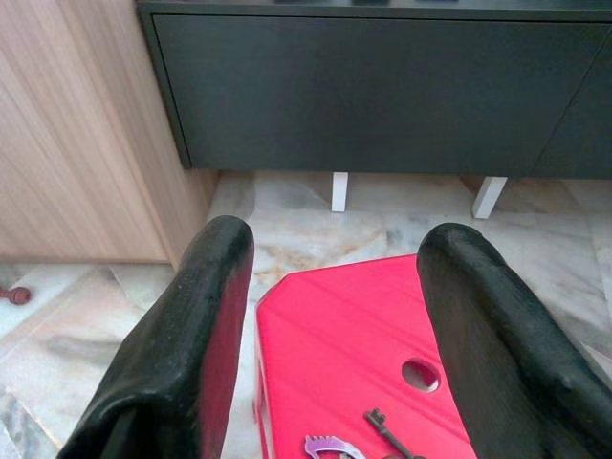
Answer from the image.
The point at (94,121) or the point at (323,388), which one's closer? the point at (323,388)
How far away does the point at (364,229) sit from the point where this was shot? Measure in cm. 102.0 centimeters
Looking from the camera, how much further away is the point at (557,298) than the point at (62,44)? Measure in cm. 37.8 centimeters
How much distance separates the camera from the point at (334,251)? Measure in cm. 97.4 centimeters
In this picture, how far from the camera is the point at (76,336)? Measure in cm. 81.6 centimeters
